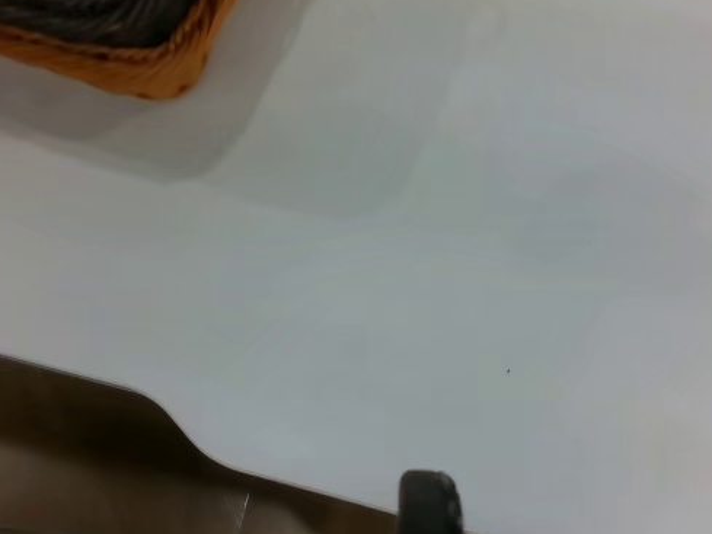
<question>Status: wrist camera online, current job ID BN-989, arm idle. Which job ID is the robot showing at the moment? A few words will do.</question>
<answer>Job ID BN-989</answer>
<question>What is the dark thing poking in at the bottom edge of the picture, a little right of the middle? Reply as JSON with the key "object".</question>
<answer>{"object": "gripper finger"}</answer>
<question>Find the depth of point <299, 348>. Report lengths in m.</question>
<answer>0.444</answer>
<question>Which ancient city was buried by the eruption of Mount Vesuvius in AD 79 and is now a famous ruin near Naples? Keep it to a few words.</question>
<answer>Pompeii</answer>
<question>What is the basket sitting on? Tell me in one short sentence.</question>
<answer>The basket is sitting on a white table.</answer>
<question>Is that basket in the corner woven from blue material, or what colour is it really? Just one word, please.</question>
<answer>Brown</answer>
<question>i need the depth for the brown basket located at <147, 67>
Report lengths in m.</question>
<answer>0.413</answer>
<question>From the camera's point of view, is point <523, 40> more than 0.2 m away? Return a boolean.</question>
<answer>True</answer>
